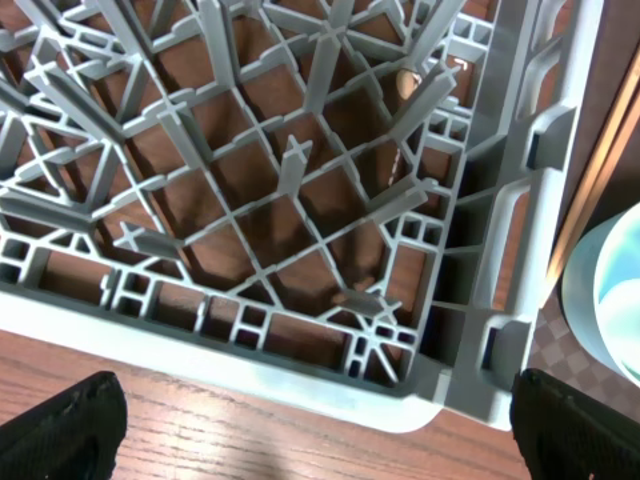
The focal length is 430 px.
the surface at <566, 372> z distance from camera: 27.5 centimetres
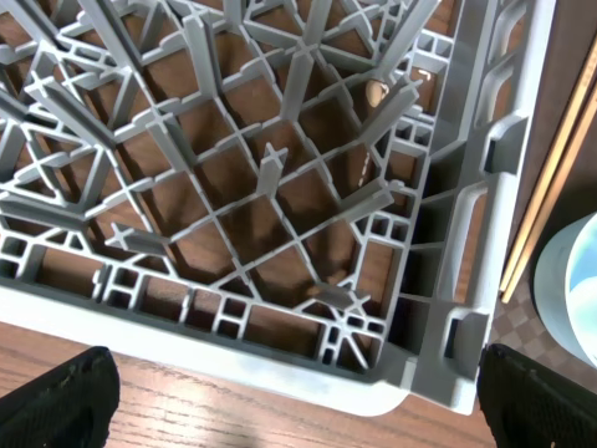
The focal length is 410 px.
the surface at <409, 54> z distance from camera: 28.3 centimetres
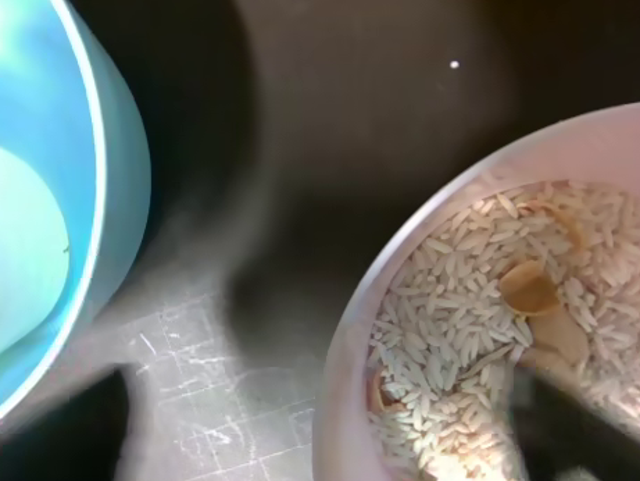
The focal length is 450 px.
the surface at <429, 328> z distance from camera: 11.1 centimetres
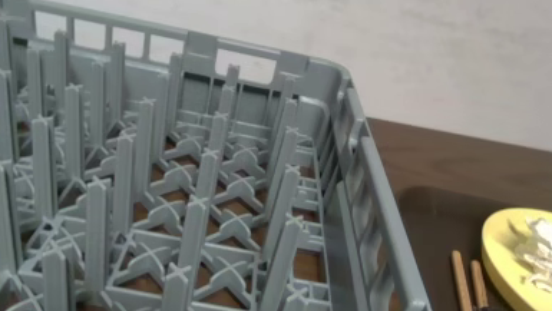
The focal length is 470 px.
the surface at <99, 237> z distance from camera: 26.0 centimetres
